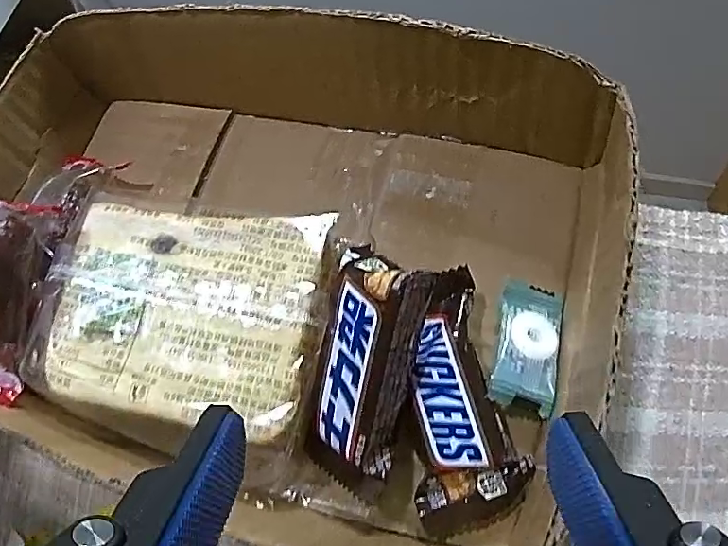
**Estimate the brown chocolate bar @ 379,301's real width, not how big it looks in the image.**
around 1.2 in

**Along the viewing direction, how far away is the cardboard box @ 484,151?**
around 9.2 in

**Along the viewing direction, how far away is the brown chocolate bar @ 379,301?**
around 6.7 in

